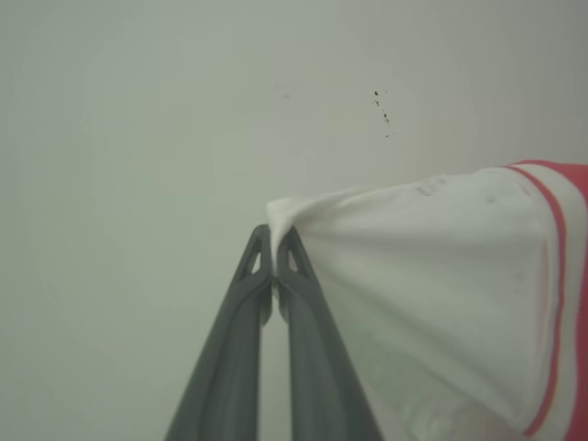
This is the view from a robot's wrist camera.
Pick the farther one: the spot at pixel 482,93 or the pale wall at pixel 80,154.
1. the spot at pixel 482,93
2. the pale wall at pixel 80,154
2. the pale wall at pixel 80,154
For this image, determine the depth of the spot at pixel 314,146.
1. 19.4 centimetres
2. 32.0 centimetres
2. 32.0 centimetres
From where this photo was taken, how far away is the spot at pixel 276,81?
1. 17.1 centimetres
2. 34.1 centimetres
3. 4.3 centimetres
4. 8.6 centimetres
2. 34.1 centimetres
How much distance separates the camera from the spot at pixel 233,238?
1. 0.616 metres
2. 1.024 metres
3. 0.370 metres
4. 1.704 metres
3. 0.370 metres
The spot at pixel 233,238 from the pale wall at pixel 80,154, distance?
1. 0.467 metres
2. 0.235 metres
2. 0.235 metres
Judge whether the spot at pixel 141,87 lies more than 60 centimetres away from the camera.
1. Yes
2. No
2. No
